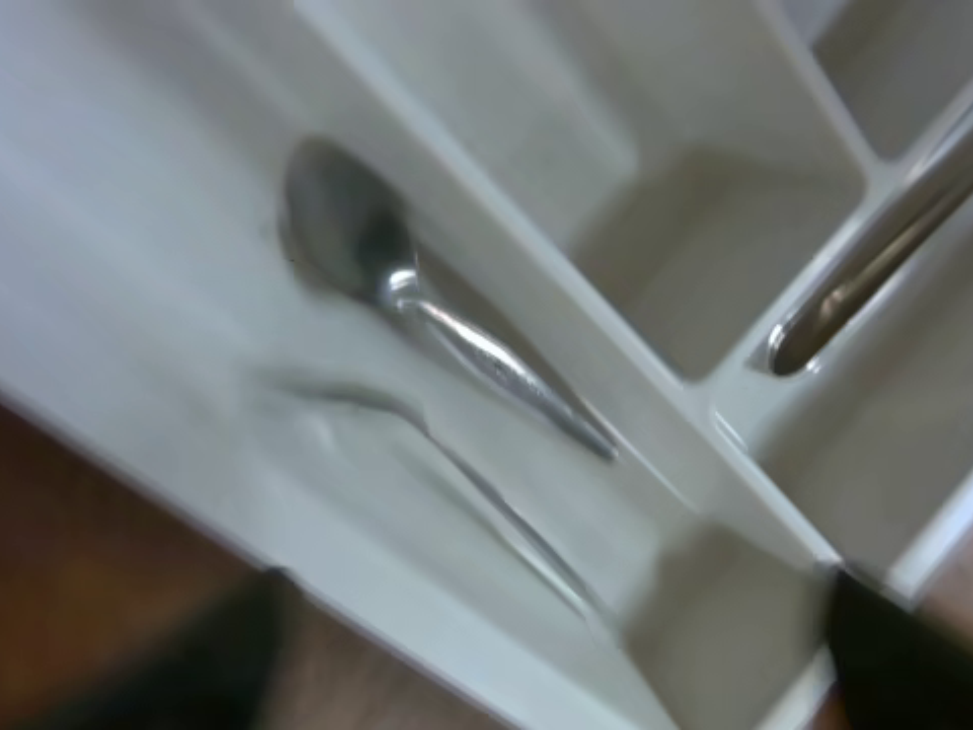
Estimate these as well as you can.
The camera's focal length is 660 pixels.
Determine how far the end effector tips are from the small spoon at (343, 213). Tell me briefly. The Euclidean distance from the gripper fingertips to the small spoon at (343, 213) is 122 mm.
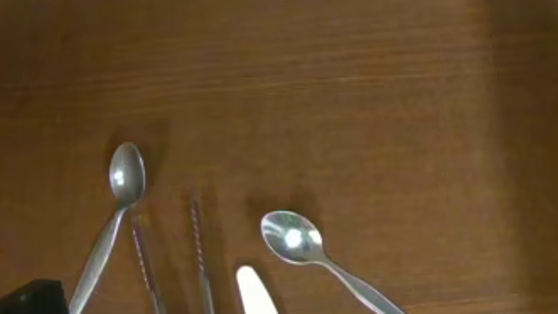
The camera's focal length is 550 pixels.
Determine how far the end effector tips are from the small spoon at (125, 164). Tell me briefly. The Euclidean distance from the gripper fingertips to the small spoon at (125, 164) is 293 mm.
